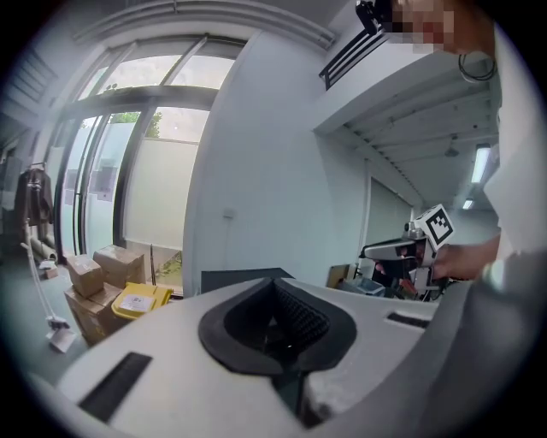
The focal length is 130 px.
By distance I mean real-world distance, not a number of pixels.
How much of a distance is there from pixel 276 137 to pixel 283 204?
73.6cm

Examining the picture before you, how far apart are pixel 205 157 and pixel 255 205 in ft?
2.093

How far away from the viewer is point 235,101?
1088 mm

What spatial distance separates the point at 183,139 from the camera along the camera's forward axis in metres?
1.214

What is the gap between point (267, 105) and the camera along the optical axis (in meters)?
1.213

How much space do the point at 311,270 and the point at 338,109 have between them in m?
1.813

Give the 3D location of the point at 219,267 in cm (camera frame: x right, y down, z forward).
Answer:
(-51.4, 47.9, 110.4)

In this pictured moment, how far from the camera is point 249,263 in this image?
120.6 centimetres

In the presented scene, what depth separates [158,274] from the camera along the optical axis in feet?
3.735

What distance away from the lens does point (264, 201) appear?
1.247 m

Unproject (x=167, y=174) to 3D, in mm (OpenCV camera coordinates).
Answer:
(-1203, -468, 1171)

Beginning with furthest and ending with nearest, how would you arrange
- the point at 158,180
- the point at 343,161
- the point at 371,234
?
the point at 371,234 > the point at 343,161 > the point at 158,180

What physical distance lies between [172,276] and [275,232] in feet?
4.403

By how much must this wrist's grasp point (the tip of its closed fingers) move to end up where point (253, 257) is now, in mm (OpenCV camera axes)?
(-215, 358, 1111)

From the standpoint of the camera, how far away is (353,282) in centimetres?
161.7

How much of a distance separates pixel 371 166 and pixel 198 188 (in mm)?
2704

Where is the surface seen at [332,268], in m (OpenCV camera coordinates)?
(0.774, 0.708, 1.598)

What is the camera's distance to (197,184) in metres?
1.018

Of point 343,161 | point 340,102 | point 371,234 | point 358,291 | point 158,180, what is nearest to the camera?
point 340,102

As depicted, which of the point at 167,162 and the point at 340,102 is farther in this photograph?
the point at 167,162

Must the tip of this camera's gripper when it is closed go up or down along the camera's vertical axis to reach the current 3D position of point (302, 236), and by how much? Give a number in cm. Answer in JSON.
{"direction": "down", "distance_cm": 17.8}

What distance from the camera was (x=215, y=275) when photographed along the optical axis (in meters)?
0.712

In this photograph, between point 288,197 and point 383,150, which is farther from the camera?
point 383,150

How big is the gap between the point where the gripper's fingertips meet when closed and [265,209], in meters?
1.154

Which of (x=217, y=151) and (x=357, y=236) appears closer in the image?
(x=217, y=151)

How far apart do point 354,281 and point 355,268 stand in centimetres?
19.4

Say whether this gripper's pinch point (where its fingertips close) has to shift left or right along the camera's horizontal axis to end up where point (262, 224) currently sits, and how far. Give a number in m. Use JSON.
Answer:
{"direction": "left", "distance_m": 0.123}
